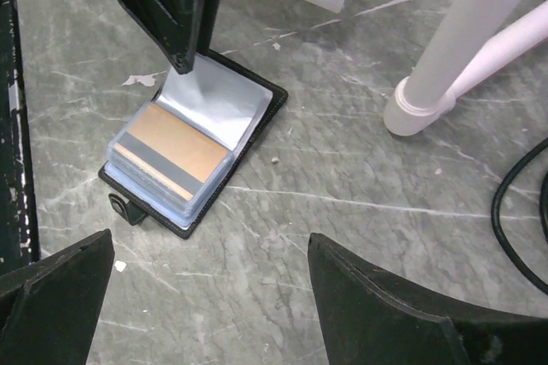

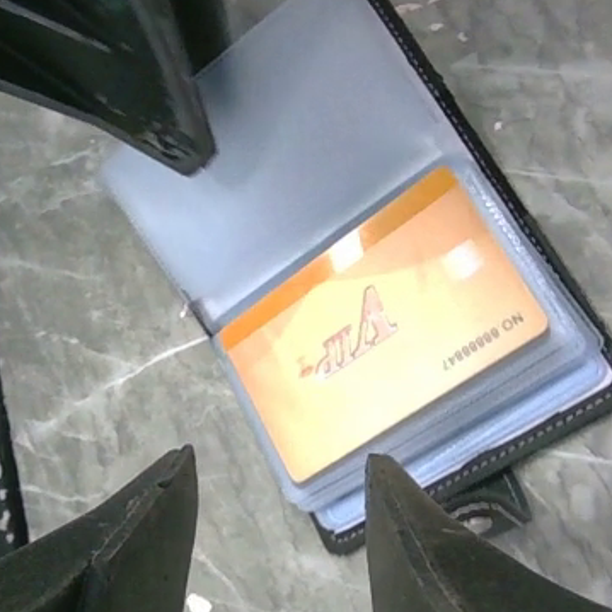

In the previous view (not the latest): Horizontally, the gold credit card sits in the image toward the left.
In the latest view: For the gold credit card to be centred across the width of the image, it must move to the left.
